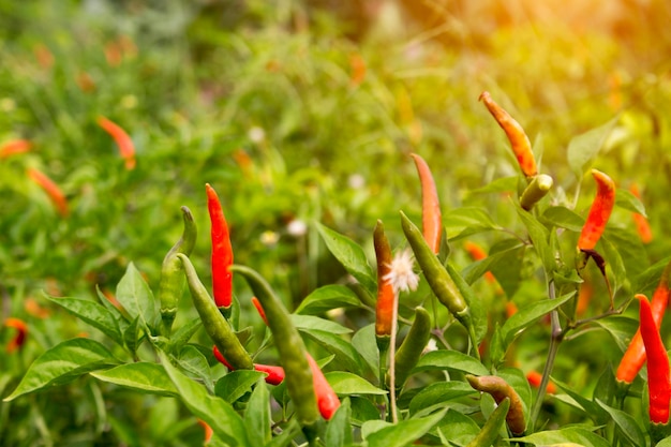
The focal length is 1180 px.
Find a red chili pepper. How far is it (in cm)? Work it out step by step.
Pixel: (655, 364)
Opposite edges: (644, 295), (664, 422)
Size in pixels = √((664 - 644)² + (422 - 295)²) = 129 px
Physical size ≈ 6.0 cm
Depth = focal length · physical size / size in pixels = 1180 · 6.0 / 129 = 54.9 cm
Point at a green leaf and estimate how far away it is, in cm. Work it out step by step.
Pixel: (139, 377)
Opposite edges: (91, 372), (174, 385)
Size in pixels = √((174 - 91)² + (385 - 372)²) = 84 px
Physical size ≈ 3.8 cm
Depth = focal length · physical size / size in pixels = 1180 · 3.8 / 84 = 53.4 cm
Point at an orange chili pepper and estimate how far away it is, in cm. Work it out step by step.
Pixel: (512, 135)
Opposite edges: (486, 91), (536, 173)
Size in pixels = √((536 - 486)² + (173 - 91)²) = 96 px
Physical size ≈ 5.0 cm
Depth = focal length · physical size / size in pixels = 1180 · 5.0 / 96 = 61.5 cm
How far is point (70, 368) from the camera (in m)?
0.572
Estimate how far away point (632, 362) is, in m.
0.590
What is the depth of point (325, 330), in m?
0.580
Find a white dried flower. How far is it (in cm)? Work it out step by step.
Pixel: (402, 272)
Opposite edges: (402, 291), (403, 250)
Size in pixels = √((403 - 402)² + (291 - 250)²) = 41 px
Physical size ≈ 1.9 cm
Depth = focal length · physical size / size in pixels = 1180 · 1.9 / 41 = 54.7 cm
